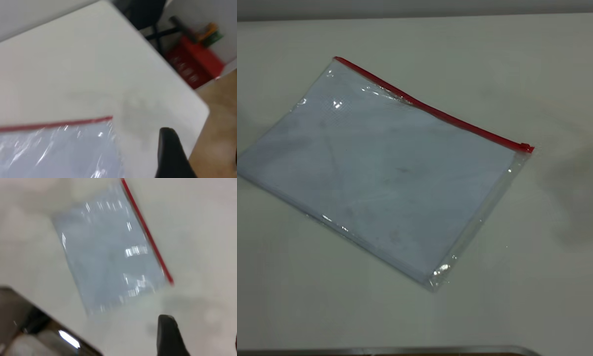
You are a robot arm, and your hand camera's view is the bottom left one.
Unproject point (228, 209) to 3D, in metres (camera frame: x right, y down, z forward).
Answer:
(0.265, -0.140, 0.539)

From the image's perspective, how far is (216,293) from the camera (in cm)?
51.1

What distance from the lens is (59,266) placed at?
1.921 ft

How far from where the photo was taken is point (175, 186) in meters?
0.57

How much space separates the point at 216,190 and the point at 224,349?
36.8 centimetres

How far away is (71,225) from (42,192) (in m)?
0.13

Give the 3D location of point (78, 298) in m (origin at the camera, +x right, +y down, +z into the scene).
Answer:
(-0.095, 0.072, 0.562)

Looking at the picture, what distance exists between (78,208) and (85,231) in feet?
0.23

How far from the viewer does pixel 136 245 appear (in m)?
0.56

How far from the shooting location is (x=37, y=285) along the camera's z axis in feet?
1.92

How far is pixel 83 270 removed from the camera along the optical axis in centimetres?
57.3

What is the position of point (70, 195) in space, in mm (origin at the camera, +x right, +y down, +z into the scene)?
(-124, -199, 615)

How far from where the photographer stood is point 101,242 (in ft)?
1.89

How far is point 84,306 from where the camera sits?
556 millimetres

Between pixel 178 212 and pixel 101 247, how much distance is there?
0.686ft

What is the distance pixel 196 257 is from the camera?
1.742ft

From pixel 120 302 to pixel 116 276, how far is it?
63 millimetres

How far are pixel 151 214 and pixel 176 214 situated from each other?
6.1 centimetres
